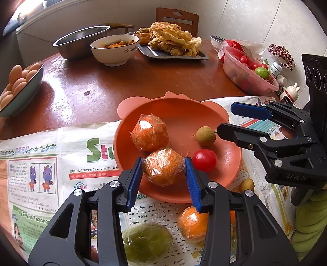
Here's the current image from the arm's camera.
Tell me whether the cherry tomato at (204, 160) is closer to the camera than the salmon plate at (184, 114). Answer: yep
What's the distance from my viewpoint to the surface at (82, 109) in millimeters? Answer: 171
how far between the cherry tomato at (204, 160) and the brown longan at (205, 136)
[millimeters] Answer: 34
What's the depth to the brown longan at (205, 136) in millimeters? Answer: 151
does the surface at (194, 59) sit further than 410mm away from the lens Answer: nope
